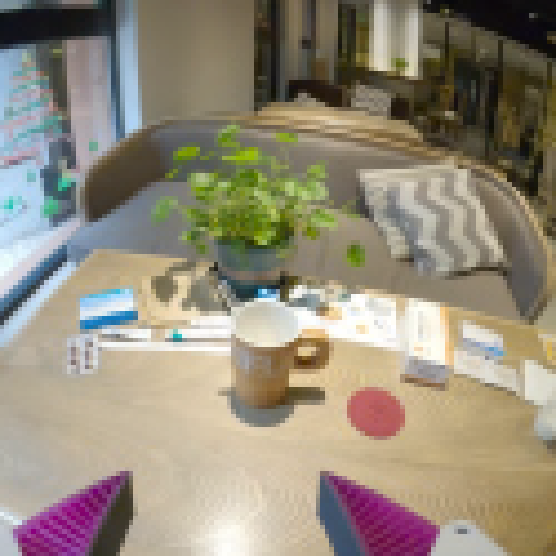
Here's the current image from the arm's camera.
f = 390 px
Of the potted green plant at pixel x=255, y=215 and the tan mug at pixel x=269, y=362, which lies nearer to the camera? Answer in JSON. -> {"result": "tan mug"}
Of the blue-and-white box at pixel x=108, y=309 and the small red round coaster at pixel x=375, y=411, which lies nearer to the camera? Answer in JSON. -> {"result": "small red round coaster"}
Of the wooden table at pixel x=175, y=460 and the grey sofa at pixel x=326, y=251, which lies nearer to the camera? Answer in JSON. -> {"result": "wooden table"}
Of the point at x=469, y=442 and the point at x=318, y=82, which lies nearer to the camera? Answer in JSON. -> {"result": "point at x=469, y=442"}
Of the point at x=509, y=478 and the point at x=318, y=189, which lies nearer to the camera? Answer in JSON. -> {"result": "point at x=509, y=478"}
Of the point at x=82, y=122 and the point at x=260, y=237, which lies nearer to the camera? Answer in JSON. -> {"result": "point at x=260, y=237"}
